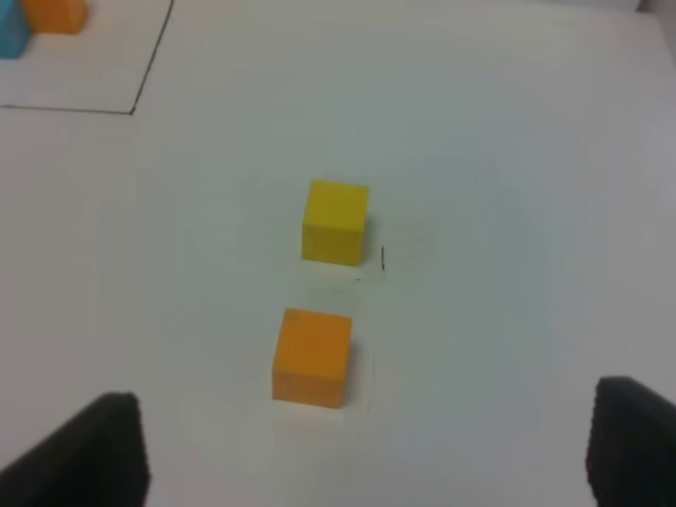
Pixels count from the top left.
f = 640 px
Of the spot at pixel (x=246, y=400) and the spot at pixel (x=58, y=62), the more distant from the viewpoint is the spot at pixel (x=58, y=62).
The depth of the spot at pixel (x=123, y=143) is 0.513 m.
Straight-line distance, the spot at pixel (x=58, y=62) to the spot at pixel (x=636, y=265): 0.502 m.
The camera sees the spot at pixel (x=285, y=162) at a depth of 0.513 m.
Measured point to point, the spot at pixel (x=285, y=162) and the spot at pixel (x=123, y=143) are 0.129 m apart.
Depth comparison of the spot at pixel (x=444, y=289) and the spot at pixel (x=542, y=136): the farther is the spot at pixel (x=542, y=136).
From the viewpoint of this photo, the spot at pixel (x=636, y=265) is 0.473 m away.
